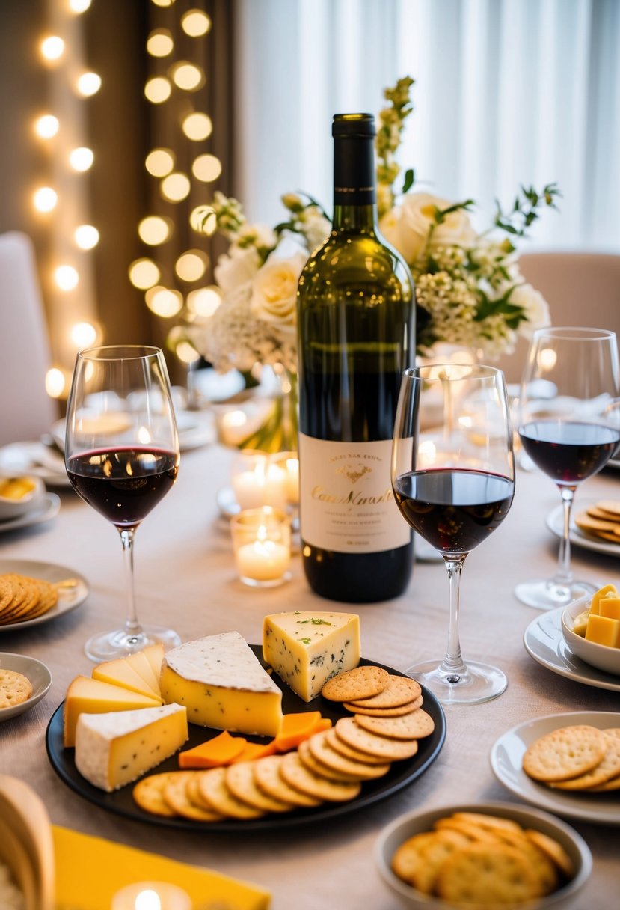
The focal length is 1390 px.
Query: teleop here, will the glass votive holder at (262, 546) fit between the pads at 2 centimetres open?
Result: no
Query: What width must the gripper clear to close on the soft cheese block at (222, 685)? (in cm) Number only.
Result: 7.2
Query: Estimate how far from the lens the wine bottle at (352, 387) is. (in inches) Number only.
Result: 36.2
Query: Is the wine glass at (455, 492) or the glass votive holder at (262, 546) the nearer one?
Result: wine glass
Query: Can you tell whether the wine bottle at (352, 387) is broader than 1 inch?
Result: yes
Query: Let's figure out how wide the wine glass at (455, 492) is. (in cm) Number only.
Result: 6.8
